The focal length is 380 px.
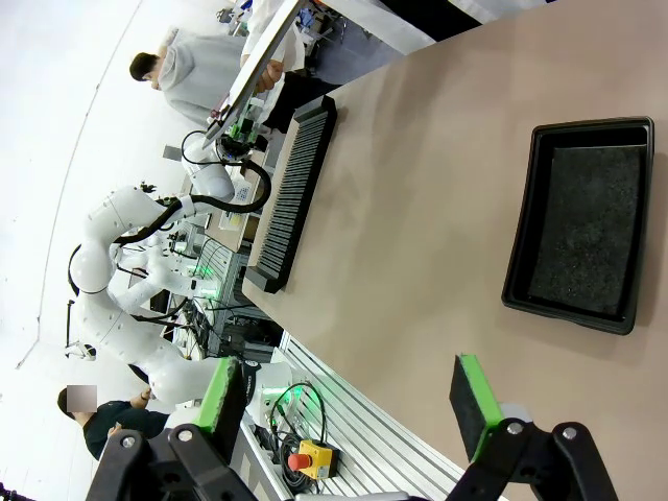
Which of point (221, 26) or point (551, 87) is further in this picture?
point (221, 26)

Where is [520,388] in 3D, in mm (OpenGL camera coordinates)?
(178, -126, -318)

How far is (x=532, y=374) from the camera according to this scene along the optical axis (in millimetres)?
311

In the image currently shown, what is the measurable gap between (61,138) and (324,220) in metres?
4.686

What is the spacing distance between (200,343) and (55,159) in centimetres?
363.4

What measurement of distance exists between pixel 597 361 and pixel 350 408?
614mm

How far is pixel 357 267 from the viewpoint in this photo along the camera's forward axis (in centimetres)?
62.2

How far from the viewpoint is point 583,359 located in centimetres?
27.1

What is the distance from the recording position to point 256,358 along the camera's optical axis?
220.2 cm

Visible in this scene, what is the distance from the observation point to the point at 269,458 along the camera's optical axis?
0.985 meters

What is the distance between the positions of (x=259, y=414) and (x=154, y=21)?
16.208ft

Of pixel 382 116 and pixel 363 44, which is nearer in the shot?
pixel 382 116

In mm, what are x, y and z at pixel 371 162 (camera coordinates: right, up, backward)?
(64, 174, -667)

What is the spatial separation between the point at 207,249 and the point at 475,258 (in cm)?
235.6

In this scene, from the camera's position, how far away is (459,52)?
0.512m

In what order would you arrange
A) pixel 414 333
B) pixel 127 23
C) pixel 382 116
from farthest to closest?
pixel 127 23 → pixel 382 116 → pixel 414 333

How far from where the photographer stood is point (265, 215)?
1.099m

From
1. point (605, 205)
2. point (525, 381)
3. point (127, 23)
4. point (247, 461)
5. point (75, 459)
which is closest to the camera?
point (605, 205)

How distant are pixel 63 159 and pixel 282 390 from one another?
457.1 cm

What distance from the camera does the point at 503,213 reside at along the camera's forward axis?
0.391 meters

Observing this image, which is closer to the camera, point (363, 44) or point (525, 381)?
point (525, 381)

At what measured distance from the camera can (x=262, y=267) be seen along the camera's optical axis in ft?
3.082

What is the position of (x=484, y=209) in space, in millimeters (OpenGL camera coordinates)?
(176, 58, -418)
